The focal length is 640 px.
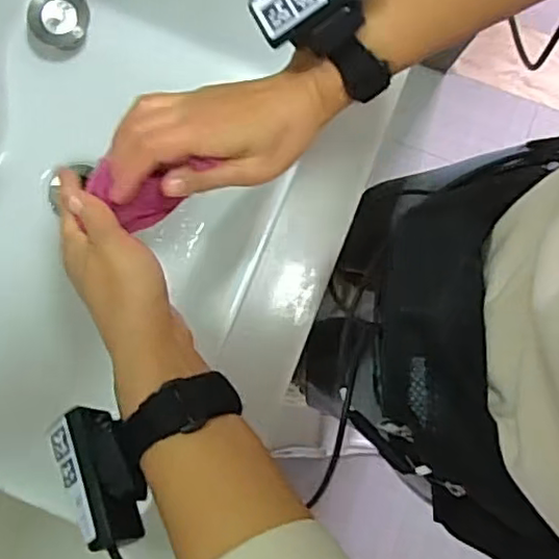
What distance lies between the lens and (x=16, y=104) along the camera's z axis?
1.937 feet

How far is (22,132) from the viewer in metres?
0.600

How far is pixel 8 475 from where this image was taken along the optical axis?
0.464 metres

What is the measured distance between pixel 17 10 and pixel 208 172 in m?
0.325

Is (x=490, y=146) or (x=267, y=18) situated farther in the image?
(x=490, y=146)

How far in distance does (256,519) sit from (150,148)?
0.207m

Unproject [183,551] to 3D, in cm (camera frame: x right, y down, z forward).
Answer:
(-4.4, 12.0, 29.2)

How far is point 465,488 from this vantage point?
43.7 centimetres

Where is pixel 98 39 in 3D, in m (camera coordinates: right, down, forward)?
(-0.181, -0.240, 0.600)

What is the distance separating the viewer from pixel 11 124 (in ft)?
1.948

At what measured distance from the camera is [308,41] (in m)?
0.362

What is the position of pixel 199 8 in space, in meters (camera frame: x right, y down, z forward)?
(-0.077, -0.257, 0.579)

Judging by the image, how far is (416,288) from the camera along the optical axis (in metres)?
0.437

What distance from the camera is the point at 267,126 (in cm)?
38.4

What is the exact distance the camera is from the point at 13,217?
0.606 metres

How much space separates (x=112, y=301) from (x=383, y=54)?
0.699ft

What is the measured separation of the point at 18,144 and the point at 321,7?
1.243ft

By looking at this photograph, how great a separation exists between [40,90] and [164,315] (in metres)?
0.365

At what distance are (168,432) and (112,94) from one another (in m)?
0.423
